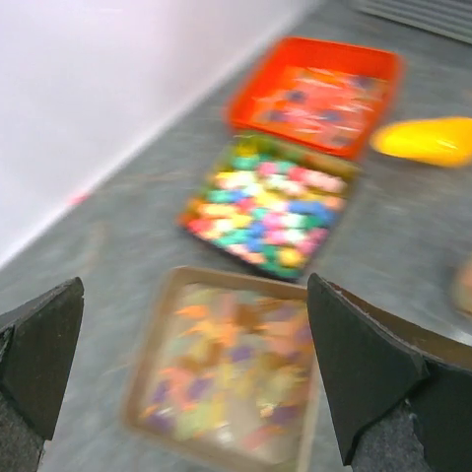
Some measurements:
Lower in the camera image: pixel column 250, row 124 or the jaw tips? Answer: The jaw tips are lower in the camera image.
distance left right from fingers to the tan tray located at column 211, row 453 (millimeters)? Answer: That's 14 mm to the right.
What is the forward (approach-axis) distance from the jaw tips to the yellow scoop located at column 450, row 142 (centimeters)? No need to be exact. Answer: That'd be 29 cm.
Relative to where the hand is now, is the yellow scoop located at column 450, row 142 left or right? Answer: Right, I think.
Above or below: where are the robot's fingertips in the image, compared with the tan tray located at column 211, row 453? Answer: In the image, the robot's fingertips are above the tan tray located at column 211, row 453.
